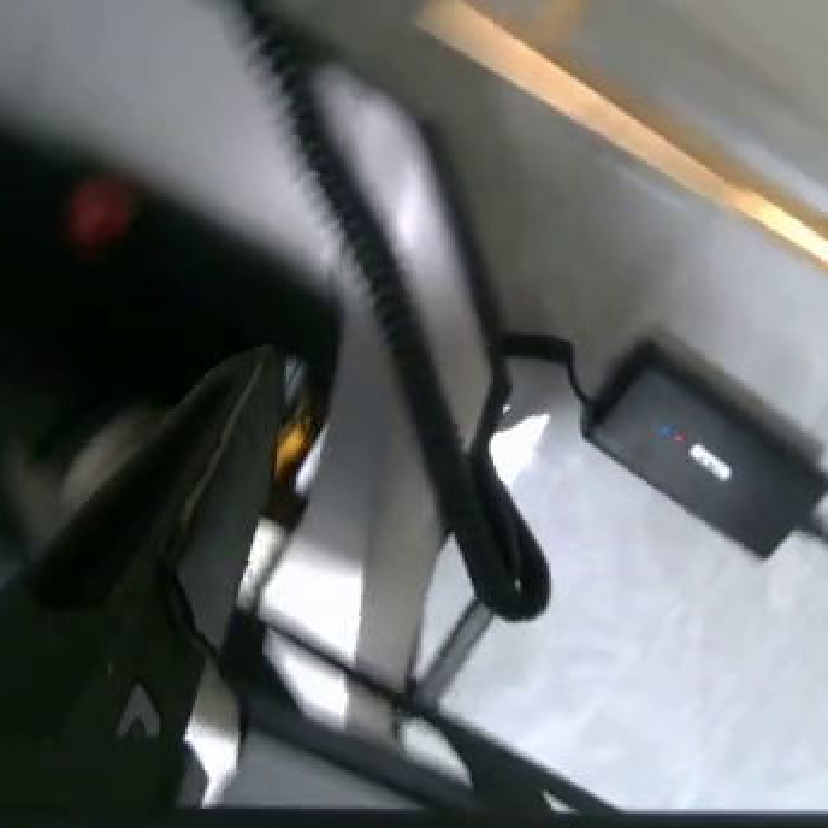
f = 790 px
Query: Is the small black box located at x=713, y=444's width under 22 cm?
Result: Yes.
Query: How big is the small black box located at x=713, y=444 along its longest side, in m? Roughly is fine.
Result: 0.23 m.
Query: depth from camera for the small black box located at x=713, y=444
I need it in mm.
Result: 700 mm.
